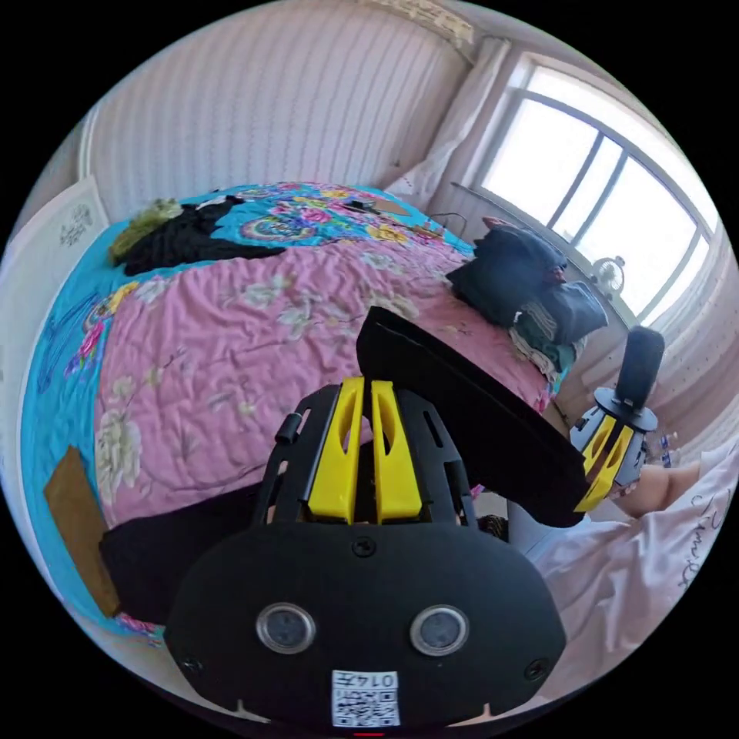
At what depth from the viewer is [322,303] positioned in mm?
567

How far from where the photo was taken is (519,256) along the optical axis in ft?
1.788

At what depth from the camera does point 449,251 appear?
1031mm

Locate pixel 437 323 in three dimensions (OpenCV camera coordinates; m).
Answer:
(0.199, -0.167, 0.639)

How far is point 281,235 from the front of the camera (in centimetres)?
72.3

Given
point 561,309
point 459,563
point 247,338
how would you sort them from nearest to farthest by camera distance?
point 459,563 → point 247,338 → point 561,309

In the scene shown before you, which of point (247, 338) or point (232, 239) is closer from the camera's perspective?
point (247, 338)

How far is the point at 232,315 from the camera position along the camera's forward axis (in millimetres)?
464

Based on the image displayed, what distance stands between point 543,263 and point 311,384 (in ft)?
2.545

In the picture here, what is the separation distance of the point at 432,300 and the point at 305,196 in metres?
1.110

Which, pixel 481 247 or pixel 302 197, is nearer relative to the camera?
pixel 481 247

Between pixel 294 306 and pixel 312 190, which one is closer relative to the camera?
pixel 294 306

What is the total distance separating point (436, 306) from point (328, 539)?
0.737 metres

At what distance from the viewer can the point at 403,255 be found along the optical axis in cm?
82.3

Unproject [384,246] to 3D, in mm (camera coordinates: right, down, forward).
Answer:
(50, -563, 834)

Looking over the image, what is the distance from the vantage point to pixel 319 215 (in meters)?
0.888

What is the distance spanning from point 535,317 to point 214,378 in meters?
1.034

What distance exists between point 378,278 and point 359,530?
0.725 meters

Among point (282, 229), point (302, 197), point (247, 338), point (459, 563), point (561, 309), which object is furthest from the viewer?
point (302, 197)

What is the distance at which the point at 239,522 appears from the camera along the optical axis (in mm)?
264

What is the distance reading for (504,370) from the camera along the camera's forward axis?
2.014 ft

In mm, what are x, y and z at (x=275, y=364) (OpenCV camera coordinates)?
(-209, -29, 439)

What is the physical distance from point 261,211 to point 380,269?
0.775 meters
